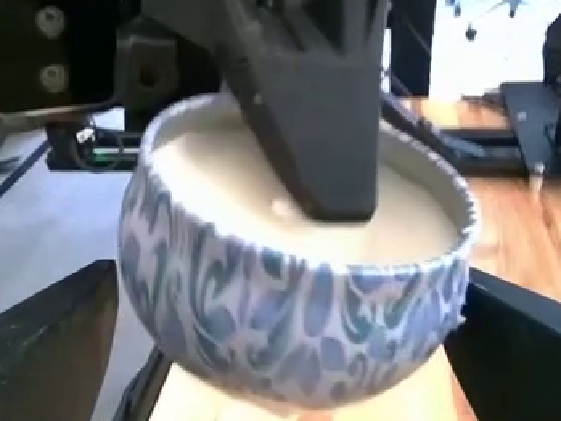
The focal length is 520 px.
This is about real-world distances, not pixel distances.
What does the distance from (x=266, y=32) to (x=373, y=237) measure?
0.051 meters

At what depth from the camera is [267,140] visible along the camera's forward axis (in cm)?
10.7

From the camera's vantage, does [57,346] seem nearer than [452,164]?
Yes

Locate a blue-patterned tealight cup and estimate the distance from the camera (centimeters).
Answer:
(293,278), 7.7 centimeters

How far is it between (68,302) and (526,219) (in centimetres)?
51.5

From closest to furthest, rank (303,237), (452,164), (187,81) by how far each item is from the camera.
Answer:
1. (303,237)
2. (187,81)
3. (452,164)

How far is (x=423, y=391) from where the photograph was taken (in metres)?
0.388

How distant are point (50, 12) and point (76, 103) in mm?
27

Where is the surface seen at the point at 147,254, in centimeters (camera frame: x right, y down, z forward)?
(-2.3, 0.8, 8.8)

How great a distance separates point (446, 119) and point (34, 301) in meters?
0.655

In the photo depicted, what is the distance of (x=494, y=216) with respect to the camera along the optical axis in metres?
0.530

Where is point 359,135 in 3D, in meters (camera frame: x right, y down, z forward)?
(0.016, -0.016, 0.110)

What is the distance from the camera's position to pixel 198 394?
1.316 ft

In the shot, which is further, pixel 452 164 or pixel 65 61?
pixel 452 164

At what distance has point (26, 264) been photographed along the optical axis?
184.7 centimetres

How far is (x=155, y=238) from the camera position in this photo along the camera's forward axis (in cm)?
8.6

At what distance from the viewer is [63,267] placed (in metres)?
1.807

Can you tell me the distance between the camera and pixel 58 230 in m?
1.989
